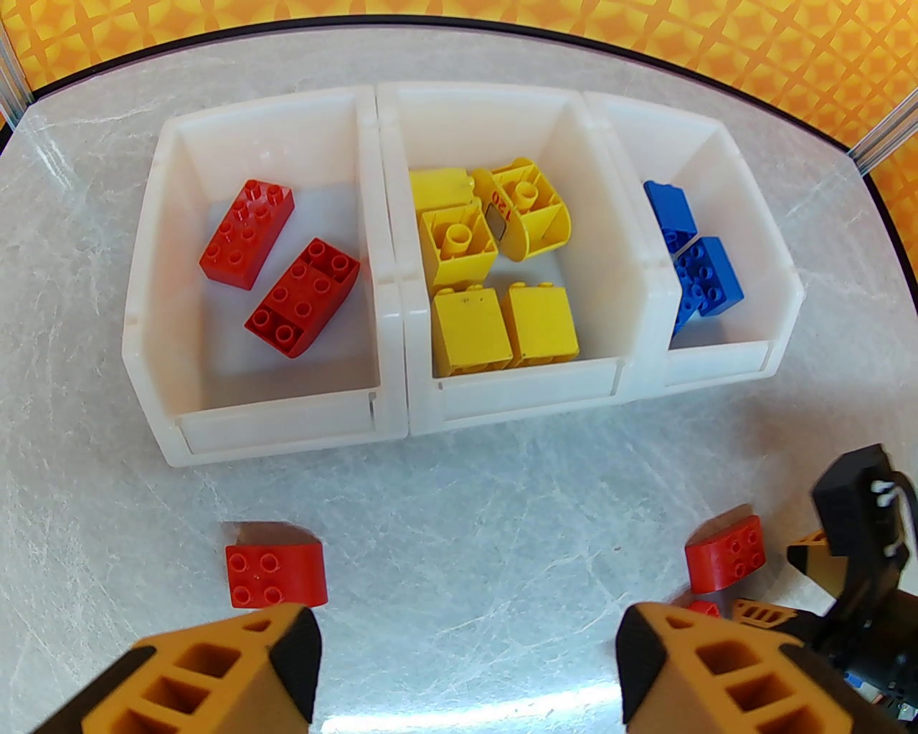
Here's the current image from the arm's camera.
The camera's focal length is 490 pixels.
- If this photo were rotated 90 degrees clockwise, would the yellow lego at pixel column 536, row 315 be below or above the small red lego at pixel column 731, row 554?
- Above
- From the wrist camera's view, which side of the small red lego at pixel column 731, row 554 faces toward the gripper: right or left?
- Left
- If someone wants to set a spoon beside the yellow lego at pixel column 536, row 315 on the same side as the gripper, which side, left or right, in the camera's view should they use?
- Left
